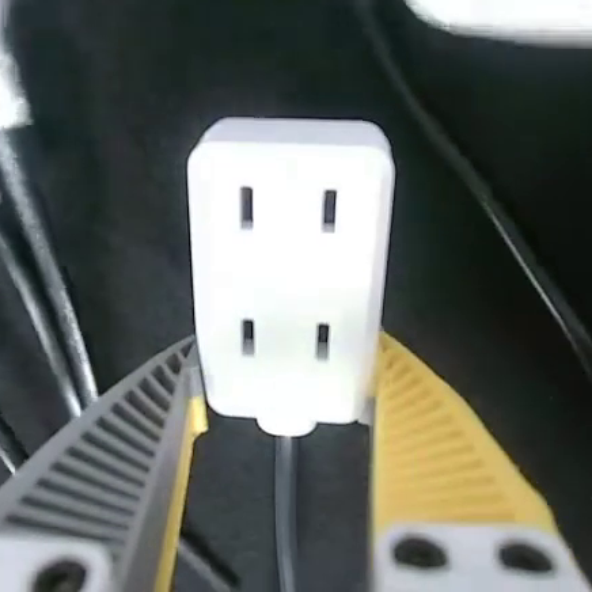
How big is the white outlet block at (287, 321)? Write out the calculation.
True size ~ 6.0 cm
Edges: (285, 435), (291, 120)
Apparent size = sqrt((291 - 285)**2 + (435 - 120)**2) = 315 px
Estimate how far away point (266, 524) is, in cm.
17.3
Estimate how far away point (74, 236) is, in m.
0.139
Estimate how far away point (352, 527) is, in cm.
17.3
